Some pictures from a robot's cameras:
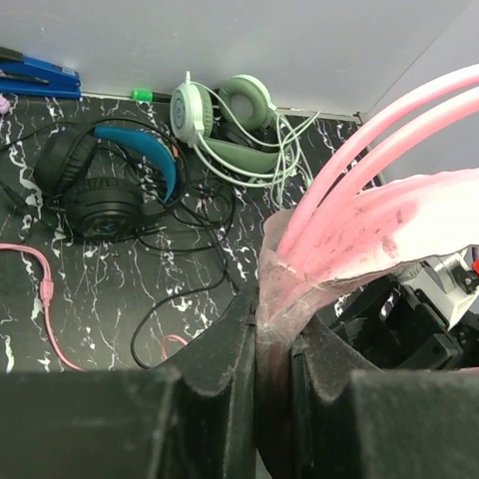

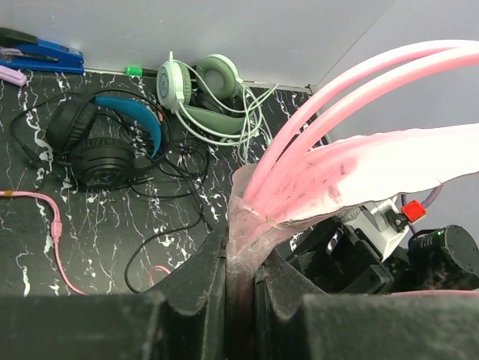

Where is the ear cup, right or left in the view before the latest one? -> Left.
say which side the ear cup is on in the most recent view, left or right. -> Left.
